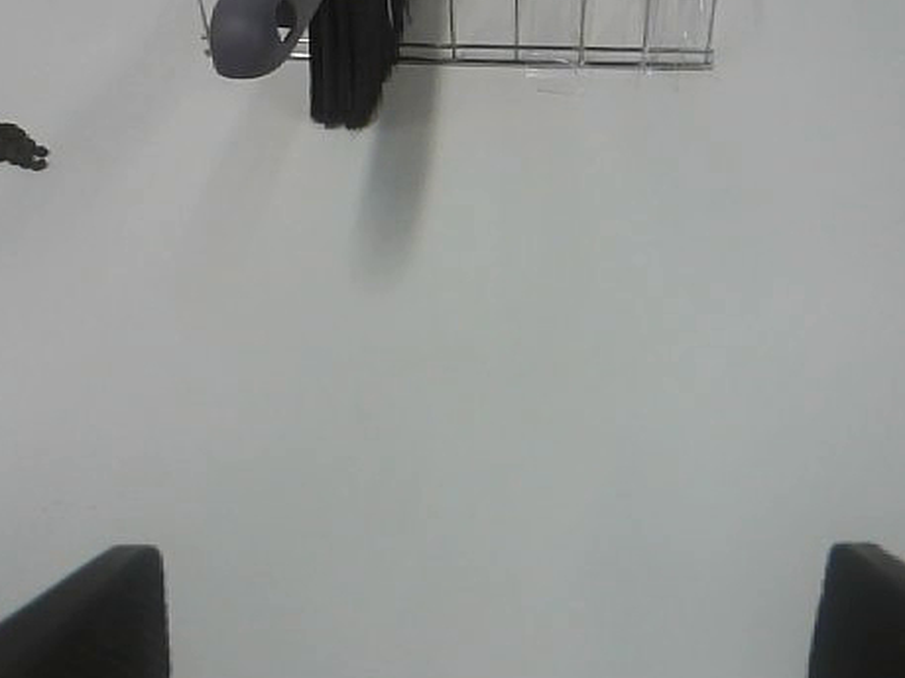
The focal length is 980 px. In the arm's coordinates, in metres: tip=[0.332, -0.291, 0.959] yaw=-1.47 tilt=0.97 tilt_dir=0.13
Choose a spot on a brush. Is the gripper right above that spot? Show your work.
Brush: at (284, 2)
Going straight down, the gripper lands: below the picture
Gap right in the picture ≈ -0.083 m
Gap up in the picture ≈ 0.301 m
Picture right, in the arm's axes = (cos(yaw), sin(yaw)) = (cos(-1.47), sin(-1.47)) = (0.101, -0.995)
Picture up, in the arm's axes = (-sin(yaw), cos(yaw)) = (0.995, 0.101)
Move = gap right × picture right + gap up × picture up = -0.083 × (0.101, -0.995) + 0.301 × (0.995, 0.101) = (0.291, 0.113) m
Target = tip + move = (0.332, -0.291) + (0.291, 0.113) = (0.623, -0.178) m
Distance to move = √(0.291² + 0.113²) = 0.312 m
Lined up (within 0.02 m)? 0.312 ≥ 0.02, so no
